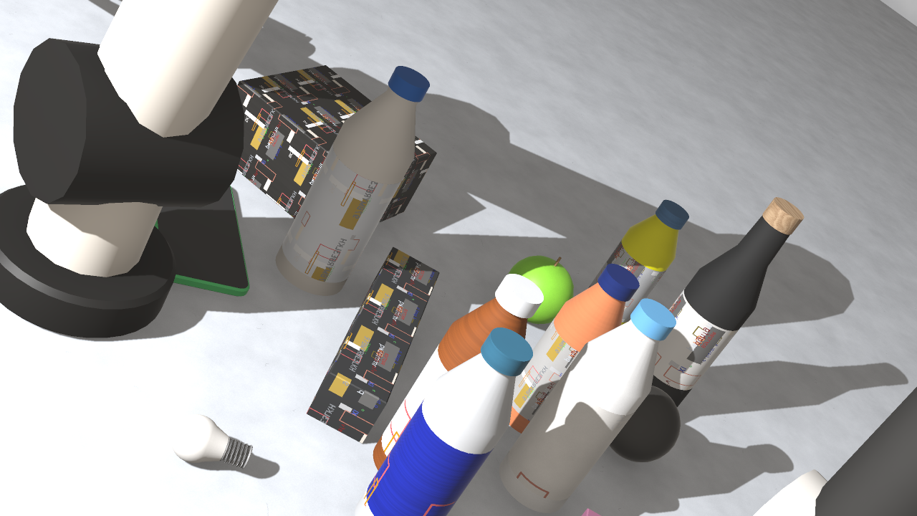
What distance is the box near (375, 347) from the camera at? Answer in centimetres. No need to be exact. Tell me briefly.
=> Close to 87 centimetres.
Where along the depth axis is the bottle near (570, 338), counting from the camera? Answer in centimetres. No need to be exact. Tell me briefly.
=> Close to 91 centimetres.
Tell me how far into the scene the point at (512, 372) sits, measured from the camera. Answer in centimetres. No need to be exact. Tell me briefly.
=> Close to 71 centimetres.
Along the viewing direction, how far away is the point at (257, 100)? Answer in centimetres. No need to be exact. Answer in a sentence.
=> I'd say 103 centimetres.
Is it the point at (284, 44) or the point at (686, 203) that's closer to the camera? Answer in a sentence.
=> That's the point at (284, 44).
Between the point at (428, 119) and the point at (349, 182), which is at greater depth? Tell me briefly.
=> Probably the point at (428, 119).
